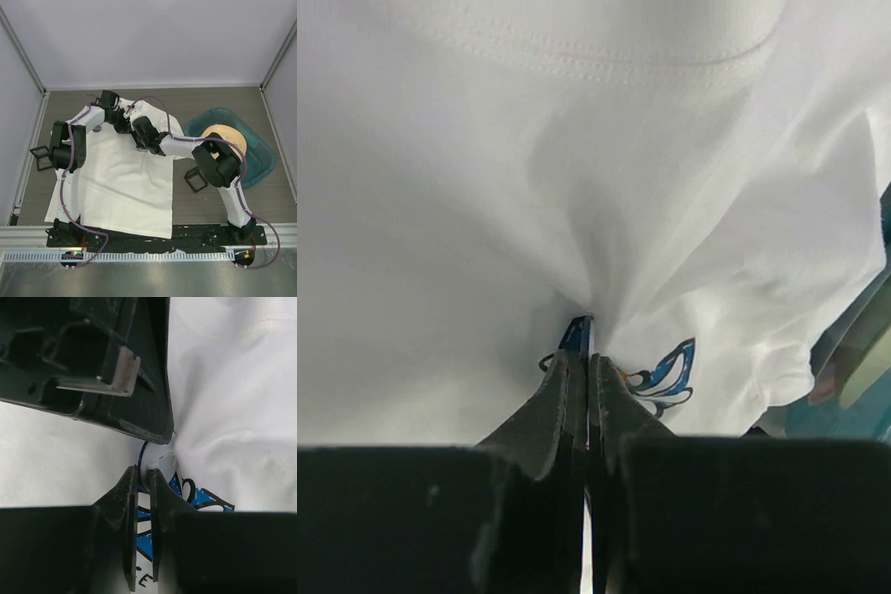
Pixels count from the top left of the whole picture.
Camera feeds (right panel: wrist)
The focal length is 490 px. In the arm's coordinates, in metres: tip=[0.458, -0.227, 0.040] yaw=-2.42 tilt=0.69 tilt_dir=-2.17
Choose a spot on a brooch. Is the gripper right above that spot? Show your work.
Brooch: at (577, 332)
Spot straight below the gripper: (550, 327)
Offset right in the picture: about 0.008 m
Offset up in the picture: about -0.006 m
Picture right, in the arm's axes = (cos(yaw), sin(yaw)) = (cos(-2.42), sin(-2.42)) = (-0.751, -0.661)
Picture up, in the arm's axes = (-sin(yaw), cos(yaw)) = (0.661, -0.751)
Move = offset right * picture right + offset up * picture up = 0.008 * (-0.751, -0.661) + (-0.006) * (0.661, -0.751) = (-0.010, -0.001) m
Target = tip + move = (0.458, -0.227) + (-0.010, -0.001) = (0.448, -0.228) m
Distance to move = sqrt((-0.010)^2 + (-0.001)^2) = 0.010 m
Lined up (within 0.02 m)? 0.010 < 0.02, so yes
